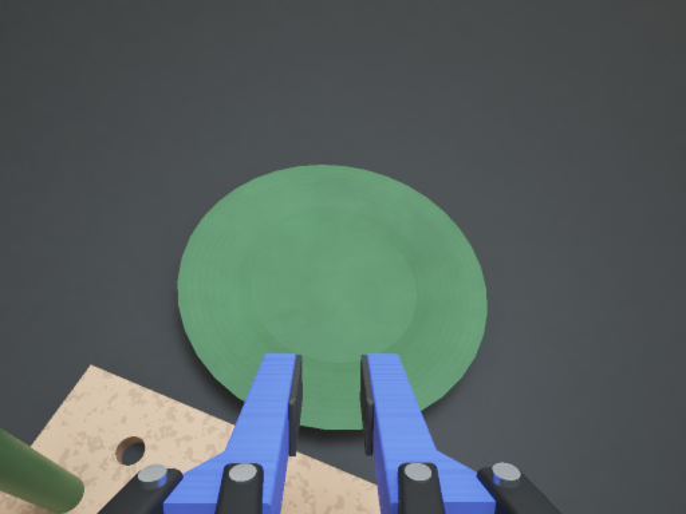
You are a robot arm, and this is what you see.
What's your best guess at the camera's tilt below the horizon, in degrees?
54 degrees.

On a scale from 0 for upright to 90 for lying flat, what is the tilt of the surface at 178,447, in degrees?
90 degrees.

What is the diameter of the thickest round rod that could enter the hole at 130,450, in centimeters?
1.1 cm.

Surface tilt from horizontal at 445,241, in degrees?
12 degrees.

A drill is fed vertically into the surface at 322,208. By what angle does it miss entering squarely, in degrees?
28 degrees.

